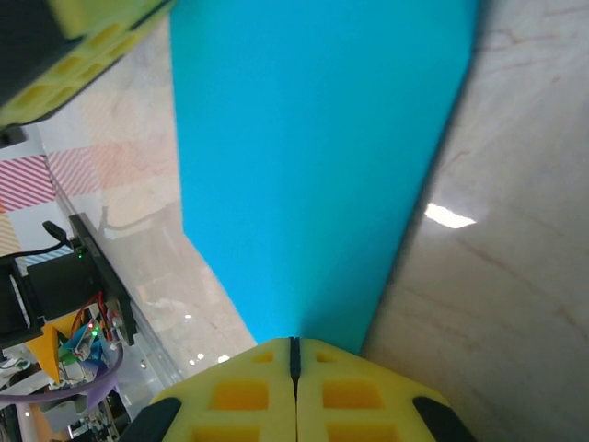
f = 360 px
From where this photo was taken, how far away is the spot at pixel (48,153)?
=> The distance between the lens and the spot at pixel (48,153) is 509 mm.
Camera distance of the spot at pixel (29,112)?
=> The camera's distance to the spot at pixel (29,112) comes out to 96 mm.
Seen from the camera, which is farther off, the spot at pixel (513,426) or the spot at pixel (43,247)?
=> Of the spot at pixel (513,426) and the spot at pixel (43,247), the one with the larger depth is the spot at pixel (43,247).
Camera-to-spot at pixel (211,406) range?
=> The spot at pixel (211,406) lies at roughly 63 mm from the camera.
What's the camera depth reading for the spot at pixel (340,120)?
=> Along the camera's viewing axis, the spot at pixel (340,120) is 69 mm out.
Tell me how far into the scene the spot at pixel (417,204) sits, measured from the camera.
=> The camera sees the spot at pixel (417,204) at a depth of 62 mm.
